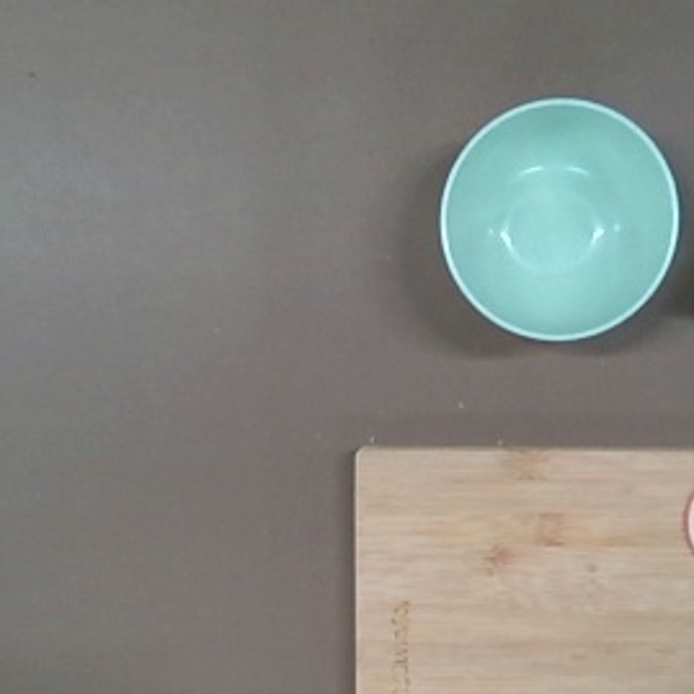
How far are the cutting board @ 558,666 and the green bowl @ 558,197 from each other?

Approx. 0.263 metres.

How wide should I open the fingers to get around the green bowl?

Approx. 0.120 metres.

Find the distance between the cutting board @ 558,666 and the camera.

Approx. 0.574 metres.

